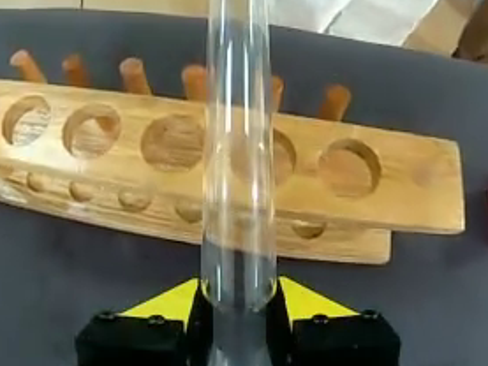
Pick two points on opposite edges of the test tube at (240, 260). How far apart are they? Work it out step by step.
True size ≈ 1.9 cm
Edges: (201, 260), (275, 260)
Apparent size = 275 - 201 = 74 px
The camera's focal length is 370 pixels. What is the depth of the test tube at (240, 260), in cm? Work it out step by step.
Distance from the camera = focal length × true size / apparent size = 370 × 1.9 / 74 = 9.5 cm
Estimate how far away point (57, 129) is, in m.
0.12
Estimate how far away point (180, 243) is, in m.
0.19
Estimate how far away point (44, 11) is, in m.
0.25
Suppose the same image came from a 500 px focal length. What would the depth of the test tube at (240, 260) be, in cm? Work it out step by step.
Distance from the camera = focal length × true size / apparent size = 500 × 1.9 / 74 = 12.8 cm
